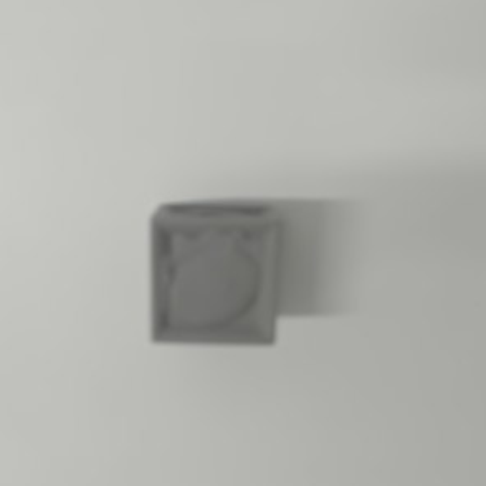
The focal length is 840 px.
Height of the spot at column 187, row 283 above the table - 51 millimetres
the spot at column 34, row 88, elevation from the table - 0 millimetres
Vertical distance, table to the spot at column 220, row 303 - 51 millimetres
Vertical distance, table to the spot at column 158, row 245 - 51 millimetres
